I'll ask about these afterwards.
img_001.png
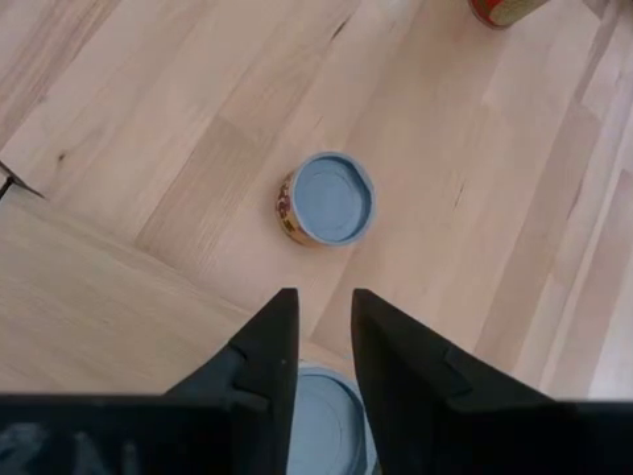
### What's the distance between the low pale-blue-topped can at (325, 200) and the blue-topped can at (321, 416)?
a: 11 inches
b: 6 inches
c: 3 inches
b

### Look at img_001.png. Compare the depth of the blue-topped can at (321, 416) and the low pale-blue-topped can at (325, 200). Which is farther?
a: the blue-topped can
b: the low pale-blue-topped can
b

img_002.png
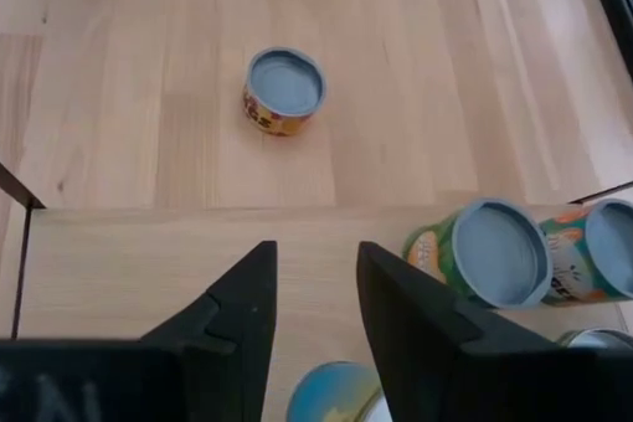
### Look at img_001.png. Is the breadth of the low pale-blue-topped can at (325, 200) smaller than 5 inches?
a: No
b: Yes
b

